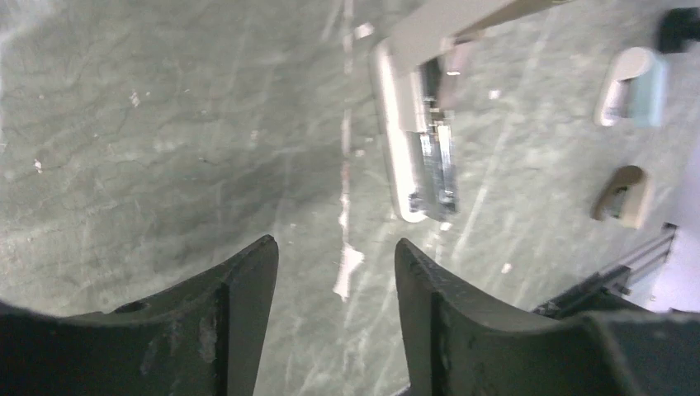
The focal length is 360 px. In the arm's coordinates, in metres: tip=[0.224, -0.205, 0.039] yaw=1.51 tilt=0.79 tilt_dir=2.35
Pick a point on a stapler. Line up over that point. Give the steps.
Stapler: at (421, 55)
Spot straight below the gripper: (293, 212)
Offset right in the picture ≈ 0.045 m
Offset up in the picture ≈ 0.075 m
Picture right, in the arm's axes = (cos(yaw), sin(yaw)) = (cos(1.51), sin(1.51)) = (0.061, 0.998)
Picture up, in the arm's axes = (-sin(yaw), cos(yaw)) = (-0.998, 0.061)
Move = offset right × picture right + offset up × picture up = 0.045 × (0.061, 0.998) + 0.075 × (-0.998, 0.061) = (-0.072, 0.049) m
Target = tip + move = (0.224, -0.205) + (-0.072, 0.049) = (0.152, -0.156) m
Distance to move = √((-0.072)² + 0.049²) = 0.087 m
Lined up before the move (within 0.02 m)? 0.087 ≥ 0.02, so no
